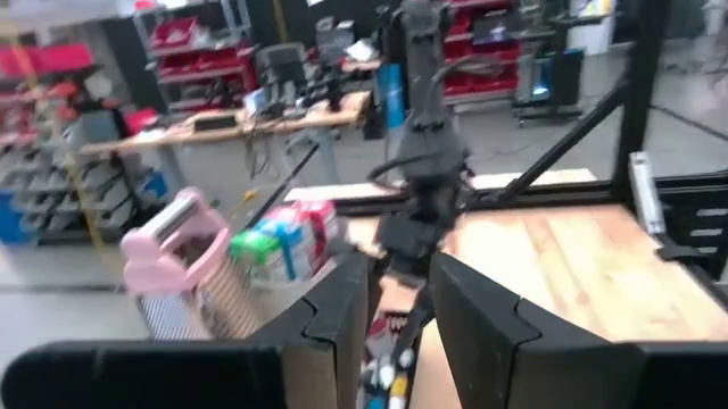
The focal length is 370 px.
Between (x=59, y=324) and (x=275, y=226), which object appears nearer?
(x=275, y=226)

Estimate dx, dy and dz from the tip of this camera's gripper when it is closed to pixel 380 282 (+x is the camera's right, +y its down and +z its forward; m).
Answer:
(0.005, 0.062, 0.293)

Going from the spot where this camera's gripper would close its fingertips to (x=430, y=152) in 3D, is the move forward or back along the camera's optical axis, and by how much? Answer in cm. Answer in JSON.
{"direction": "forward", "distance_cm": 24.4}

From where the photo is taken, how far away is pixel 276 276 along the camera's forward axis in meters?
0.553

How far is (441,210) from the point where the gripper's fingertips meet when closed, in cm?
28.5

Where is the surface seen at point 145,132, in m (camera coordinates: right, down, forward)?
(-1.486, -0.509, 2.447)

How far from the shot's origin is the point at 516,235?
68.8 centimetres

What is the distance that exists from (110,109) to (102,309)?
1.255m

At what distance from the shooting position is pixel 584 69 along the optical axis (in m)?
3.711

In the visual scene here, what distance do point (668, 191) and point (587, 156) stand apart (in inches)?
103.83

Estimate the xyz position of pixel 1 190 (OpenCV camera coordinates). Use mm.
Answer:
(-2840, -140, 2838)

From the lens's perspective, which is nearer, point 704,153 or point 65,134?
point 65,134

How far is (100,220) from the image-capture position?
275.9cm

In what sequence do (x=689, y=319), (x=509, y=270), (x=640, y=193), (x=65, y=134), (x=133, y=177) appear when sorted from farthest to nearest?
1. (x=133, y=177)
2. (x=65, y=134)
3. (x=640, y=193)
4. (x=509, y=270)
5. (x=689, y=319)

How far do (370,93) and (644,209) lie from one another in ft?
6.963

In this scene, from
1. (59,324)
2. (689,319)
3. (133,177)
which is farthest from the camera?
(133,177)

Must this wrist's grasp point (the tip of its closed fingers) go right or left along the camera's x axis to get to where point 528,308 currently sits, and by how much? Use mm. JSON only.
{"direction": "right", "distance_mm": 20}

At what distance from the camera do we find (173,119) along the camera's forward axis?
2550 mm

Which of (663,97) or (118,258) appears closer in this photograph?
(118,258)

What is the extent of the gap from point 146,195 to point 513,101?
4044mm

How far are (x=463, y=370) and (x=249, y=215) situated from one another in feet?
10.025

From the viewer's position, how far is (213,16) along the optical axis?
176.78 inches

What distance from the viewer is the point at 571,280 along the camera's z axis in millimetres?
561

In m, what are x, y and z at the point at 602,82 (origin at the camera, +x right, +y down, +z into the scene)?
(2.628, -1.408, 4.073)

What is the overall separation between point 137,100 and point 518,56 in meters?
4.975

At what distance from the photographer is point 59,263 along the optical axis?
8.984ft

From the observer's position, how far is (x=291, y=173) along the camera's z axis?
11.639 feet
